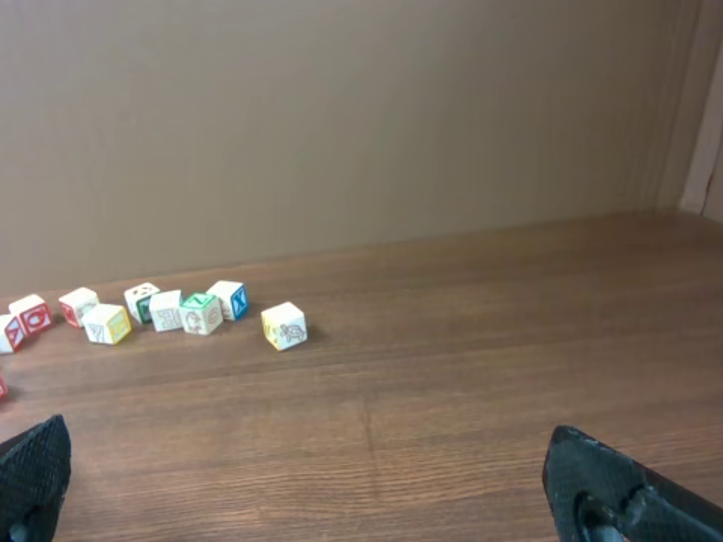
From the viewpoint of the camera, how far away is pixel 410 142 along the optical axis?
23.69 inches

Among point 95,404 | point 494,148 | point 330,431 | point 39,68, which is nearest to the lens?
point 330,431

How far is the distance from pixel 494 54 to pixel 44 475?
610mm

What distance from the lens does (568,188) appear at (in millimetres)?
668

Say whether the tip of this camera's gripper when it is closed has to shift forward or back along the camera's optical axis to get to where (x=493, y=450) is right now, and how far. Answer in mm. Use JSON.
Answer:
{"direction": "forward", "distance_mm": 237}

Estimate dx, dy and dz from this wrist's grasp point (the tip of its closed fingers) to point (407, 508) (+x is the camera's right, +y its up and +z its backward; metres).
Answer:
(0.037, -0.107, -0.201)

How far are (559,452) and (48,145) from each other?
60.7 cm

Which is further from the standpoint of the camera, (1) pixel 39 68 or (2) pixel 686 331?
(1) pixel 39 68

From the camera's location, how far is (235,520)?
28.9 cm

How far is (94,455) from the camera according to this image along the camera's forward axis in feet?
1.11

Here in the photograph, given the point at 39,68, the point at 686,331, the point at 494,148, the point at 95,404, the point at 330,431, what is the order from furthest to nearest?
1. the point at 494,148
2. the point at 39,68
3. the point at 686,331
4. the point at 95,404
5. the point at 330,431

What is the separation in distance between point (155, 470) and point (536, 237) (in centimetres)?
51.0

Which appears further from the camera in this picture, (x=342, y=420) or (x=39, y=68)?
(x=39, y=68)

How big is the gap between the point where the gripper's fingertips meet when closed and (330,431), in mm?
271

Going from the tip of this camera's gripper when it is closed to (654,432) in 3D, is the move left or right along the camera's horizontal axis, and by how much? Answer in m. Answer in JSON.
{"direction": "right", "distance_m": 0.202}

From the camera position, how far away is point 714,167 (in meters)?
0.67

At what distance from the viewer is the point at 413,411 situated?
367mm

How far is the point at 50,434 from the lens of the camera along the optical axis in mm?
83

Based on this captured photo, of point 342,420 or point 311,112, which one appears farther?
point 311,112

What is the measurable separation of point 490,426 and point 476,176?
0.37 metres

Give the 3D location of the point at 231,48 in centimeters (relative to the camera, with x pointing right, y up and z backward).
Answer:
(-14.2, 24.3, -51.9)

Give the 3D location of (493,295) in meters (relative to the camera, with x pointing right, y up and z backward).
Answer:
(0.132, -0.025, -0.515)

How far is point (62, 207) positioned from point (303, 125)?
307mm

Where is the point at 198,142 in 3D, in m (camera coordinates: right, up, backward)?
(-0.191, 0.150, -0.552)

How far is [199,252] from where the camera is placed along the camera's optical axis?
2.003 feet

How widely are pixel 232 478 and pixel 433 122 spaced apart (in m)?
0.46

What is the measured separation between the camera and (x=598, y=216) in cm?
69.1
